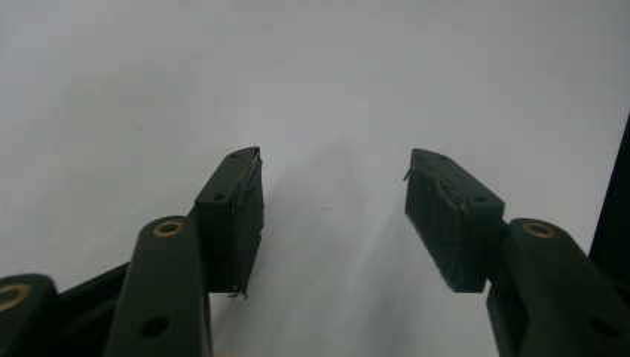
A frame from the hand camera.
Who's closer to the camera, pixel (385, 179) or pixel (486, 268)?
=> Pixel (486, 268)
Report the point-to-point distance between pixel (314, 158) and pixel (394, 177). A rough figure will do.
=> 0.04 m
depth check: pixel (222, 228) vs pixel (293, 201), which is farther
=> Pixel (293, 201)
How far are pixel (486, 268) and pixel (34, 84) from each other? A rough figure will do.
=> 0.17 m
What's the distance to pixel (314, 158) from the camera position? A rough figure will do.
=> 0.14 m
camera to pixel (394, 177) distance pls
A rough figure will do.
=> 0.14 m
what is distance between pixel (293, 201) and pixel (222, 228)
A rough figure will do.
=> 0.06 m
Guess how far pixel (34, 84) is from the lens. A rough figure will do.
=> 0.13 m
